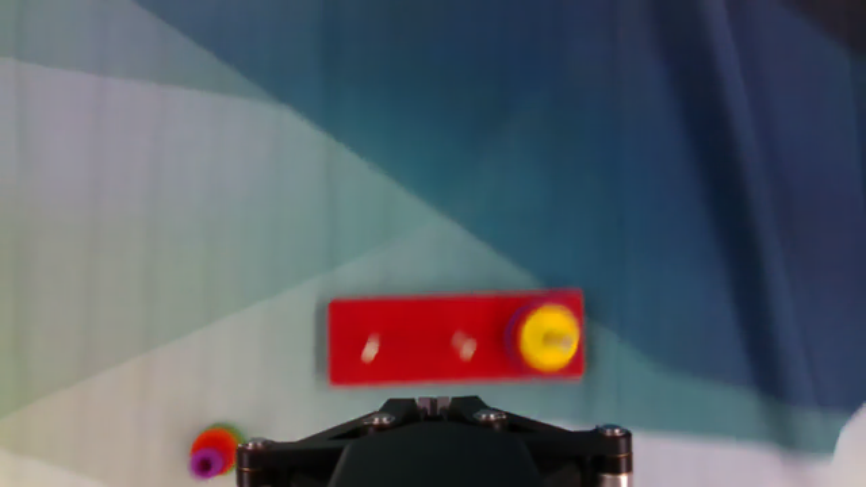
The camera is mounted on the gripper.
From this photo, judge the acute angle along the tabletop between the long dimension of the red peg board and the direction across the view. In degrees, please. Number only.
1
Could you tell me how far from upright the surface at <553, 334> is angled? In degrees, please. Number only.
84
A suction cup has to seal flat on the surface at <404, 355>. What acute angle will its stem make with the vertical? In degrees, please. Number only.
0
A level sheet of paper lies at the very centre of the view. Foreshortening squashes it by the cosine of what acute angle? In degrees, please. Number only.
5
